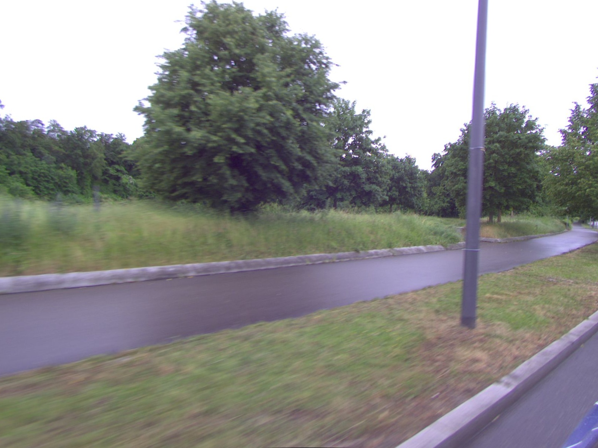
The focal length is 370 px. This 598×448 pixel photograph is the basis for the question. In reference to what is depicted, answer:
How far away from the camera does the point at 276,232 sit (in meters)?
10.5

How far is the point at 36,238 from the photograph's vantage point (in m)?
6.97

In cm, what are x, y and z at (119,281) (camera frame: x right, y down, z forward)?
(-328, 102, 690)

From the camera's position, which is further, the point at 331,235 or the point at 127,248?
the point at 331,235

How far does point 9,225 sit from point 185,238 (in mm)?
3222

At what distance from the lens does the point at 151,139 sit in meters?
11.1

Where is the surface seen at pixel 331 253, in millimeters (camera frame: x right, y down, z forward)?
(939, 831, 10770)

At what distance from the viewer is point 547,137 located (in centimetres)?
2478

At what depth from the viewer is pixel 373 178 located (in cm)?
2735

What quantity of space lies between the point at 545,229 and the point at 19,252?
119 ft

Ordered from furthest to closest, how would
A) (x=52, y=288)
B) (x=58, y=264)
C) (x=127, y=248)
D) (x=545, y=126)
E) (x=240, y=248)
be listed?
(x=545, y=126) > (x=240, y=248) > (x=127, y=248) > (x=58, y=264) > (x=52, y=288)

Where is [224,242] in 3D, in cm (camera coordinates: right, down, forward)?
(-185, 43, 926)

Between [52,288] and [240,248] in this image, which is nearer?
[52,288]

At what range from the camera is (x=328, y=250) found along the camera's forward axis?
35.7ft

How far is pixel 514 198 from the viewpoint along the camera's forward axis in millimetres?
24684

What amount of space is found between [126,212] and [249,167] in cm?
340

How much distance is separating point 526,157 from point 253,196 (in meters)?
22.4

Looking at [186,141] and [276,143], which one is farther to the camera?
[276,143]

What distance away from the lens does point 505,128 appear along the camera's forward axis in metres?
25.1

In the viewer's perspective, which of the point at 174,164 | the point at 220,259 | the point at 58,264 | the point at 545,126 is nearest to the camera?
the point at 58,264

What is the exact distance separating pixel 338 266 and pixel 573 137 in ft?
45.2

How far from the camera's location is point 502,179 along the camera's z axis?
25890mm

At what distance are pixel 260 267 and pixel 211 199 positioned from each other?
115 inches
